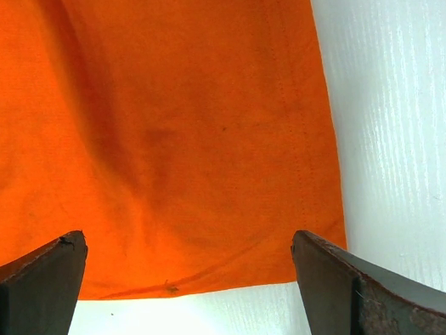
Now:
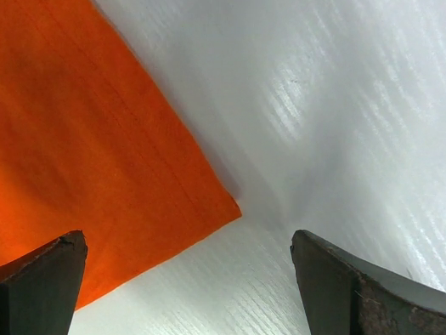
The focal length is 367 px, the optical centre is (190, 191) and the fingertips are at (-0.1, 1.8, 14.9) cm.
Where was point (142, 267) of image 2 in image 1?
[252, 279]
